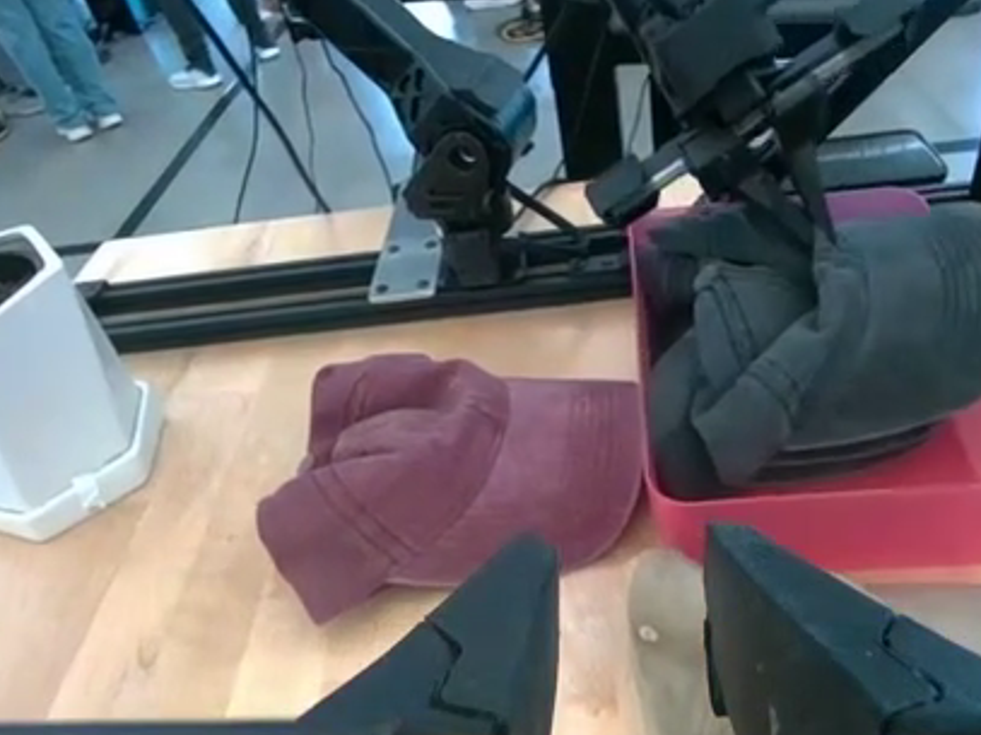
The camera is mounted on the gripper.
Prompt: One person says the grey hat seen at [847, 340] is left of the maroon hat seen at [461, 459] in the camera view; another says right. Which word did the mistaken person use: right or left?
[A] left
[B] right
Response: [A] left

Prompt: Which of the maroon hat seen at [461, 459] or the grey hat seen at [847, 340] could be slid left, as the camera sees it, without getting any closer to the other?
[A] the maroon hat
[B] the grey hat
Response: [A] the maroon hat

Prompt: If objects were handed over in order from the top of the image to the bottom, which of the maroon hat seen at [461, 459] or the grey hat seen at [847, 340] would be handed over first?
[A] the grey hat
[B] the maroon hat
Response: [A] the grey hat

